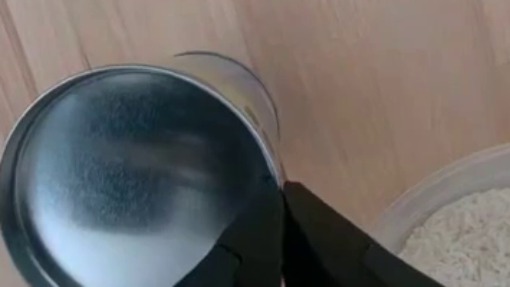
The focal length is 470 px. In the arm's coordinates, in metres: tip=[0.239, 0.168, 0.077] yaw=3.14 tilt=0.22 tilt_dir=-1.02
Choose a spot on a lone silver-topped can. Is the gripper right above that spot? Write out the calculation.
Lone silver-topped can: pixel (135, 172)
Spot straight below the gripper: (294, 130)
Gap right in the picture ≈ -0.036 m
Gap up in the picture ≈ 0.007 m, ignoring height (the point only appears below the landing spot because of the viewpoint)
Picture right, in the arm's axes = (cos(yaw), sin(yaw)) = (cos(3.14), sin(3.14)) = (-1.000, 0.002)
Picture up, in the arm's axes = (-sin(yaw), cos(yaw)) = (-0.002, -1.000)
Move = gap right × picture right + gap up × picture up = -0.036 × (-1.000, 0.002) + 0.007 × (-0.002, -1.000) = (0.036, -0.007) m
Goal = tip + move = (0.239, 0.168) + (0.036, -0.007) = (0.275, 0.161) m
Distance to move = √(0.036² + (-0.007)²) = 0.037 m
Lined up (within 0.02 m)? 0.037 ≥ 0.02, so no
